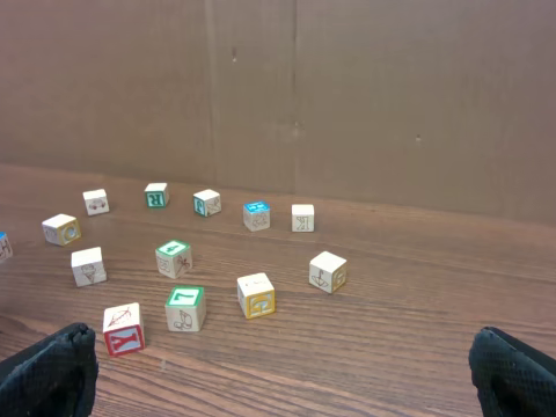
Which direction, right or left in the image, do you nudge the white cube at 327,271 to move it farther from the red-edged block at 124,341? Right
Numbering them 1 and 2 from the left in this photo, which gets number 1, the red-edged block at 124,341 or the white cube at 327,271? The red-edged block
